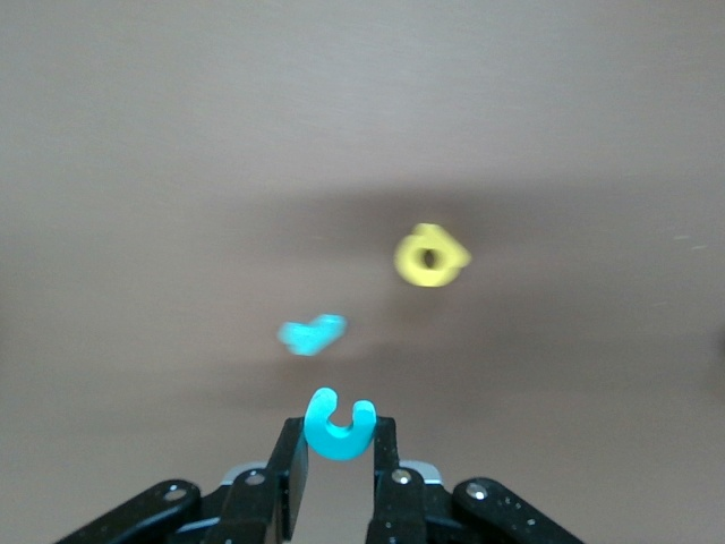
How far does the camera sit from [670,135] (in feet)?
0.604

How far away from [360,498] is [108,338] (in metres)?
0.163

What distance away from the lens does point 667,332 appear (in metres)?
0.209

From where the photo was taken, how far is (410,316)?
21.5cm

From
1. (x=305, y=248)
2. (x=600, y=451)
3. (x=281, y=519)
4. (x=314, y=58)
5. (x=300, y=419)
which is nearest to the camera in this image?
(x=281, y=519)

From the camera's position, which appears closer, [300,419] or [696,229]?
[300,419]

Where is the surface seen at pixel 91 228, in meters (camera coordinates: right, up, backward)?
(-0.134, 0.024, -0.213)

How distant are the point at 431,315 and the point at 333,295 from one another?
4.8 centimetres

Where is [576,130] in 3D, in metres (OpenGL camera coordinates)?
(0.090, 0.062, -0.186)

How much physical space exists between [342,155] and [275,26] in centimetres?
5.9

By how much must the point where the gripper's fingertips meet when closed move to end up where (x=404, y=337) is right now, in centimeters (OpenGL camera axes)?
(3.0, 3.2, -5.4)

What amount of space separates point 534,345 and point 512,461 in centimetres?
6.9

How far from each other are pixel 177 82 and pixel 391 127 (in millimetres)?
96

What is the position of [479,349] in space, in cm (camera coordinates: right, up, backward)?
(5.6, -3.6, -21.7)

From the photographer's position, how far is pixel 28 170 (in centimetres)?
20.7

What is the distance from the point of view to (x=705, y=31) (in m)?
0.173

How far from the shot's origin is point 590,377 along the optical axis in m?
0.218

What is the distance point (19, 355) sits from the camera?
236 mm

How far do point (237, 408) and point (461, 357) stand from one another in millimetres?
122

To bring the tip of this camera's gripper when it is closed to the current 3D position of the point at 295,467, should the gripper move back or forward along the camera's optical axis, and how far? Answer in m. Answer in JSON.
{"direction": "back", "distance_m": 0.027}

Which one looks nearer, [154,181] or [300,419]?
[300,419]

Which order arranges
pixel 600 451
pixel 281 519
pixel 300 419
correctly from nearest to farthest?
pixel 281 519, pixel 300 419, pixel 600 451

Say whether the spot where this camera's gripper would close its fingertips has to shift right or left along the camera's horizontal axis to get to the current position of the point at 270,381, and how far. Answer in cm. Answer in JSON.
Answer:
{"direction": "left", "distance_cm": 4.0}

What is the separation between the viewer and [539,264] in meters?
0.203

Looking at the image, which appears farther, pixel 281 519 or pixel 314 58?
pixel 314 58

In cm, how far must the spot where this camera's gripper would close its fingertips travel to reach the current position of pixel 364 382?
6.4

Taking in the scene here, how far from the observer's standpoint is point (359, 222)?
20.3cm
